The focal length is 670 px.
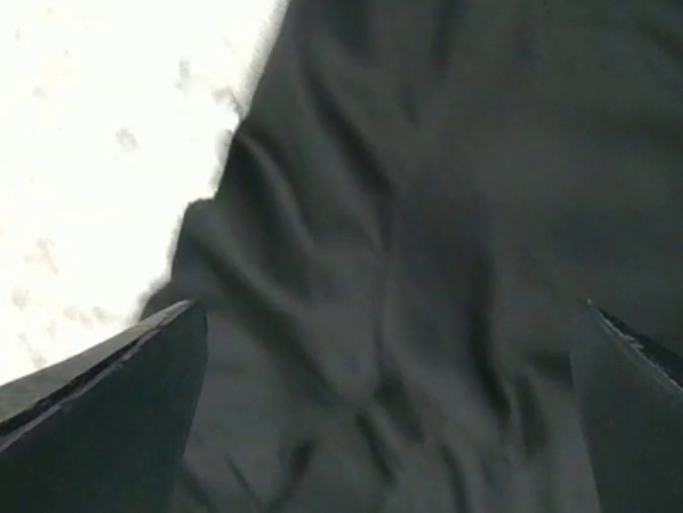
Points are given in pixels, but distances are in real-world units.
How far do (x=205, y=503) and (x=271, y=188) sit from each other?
174 mm

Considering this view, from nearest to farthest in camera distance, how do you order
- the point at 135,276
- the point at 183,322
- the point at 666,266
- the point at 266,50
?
the point at 183,322 < the point at 666,266 < the point at 266,50 < the point at 135,276

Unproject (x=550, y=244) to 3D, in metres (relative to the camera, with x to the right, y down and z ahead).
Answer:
(0.076, -0.004, 0.236)

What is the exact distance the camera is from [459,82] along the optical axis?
0.23 m

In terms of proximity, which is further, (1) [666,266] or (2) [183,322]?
(1) [666,266]

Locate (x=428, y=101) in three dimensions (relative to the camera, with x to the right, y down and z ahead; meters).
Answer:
(0.031, -0.055, 0.234)

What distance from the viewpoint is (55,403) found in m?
0.09

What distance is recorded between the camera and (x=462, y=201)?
24.1cm

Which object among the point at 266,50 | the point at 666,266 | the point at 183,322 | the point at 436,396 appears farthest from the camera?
the point at 436,396

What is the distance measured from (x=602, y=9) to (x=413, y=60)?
0.213 feet

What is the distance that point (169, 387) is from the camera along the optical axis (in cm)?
13.0

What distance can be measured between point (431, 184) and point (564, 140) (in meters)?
0.05

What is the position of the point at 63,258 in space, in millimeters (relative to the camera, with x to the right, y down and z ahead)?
(-125, 1, 317)

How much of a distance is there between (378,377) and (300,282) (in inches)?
2.05

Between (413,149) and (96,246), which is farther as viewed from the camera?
(96,246)

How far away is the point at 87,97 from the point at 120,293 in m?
0.09

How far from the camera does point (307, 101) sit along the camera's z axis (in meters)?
0.25

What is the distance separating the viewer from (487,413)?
27.2 cm

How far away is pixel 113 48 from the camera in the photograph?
0.27 m

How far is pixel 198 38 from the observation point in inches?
10.02

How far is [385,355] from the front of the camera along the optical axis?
27.8 centimetres

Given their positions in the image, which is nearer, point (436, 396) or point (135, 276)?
point (436, 396)

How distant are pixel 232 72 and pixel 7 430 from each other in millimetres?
193
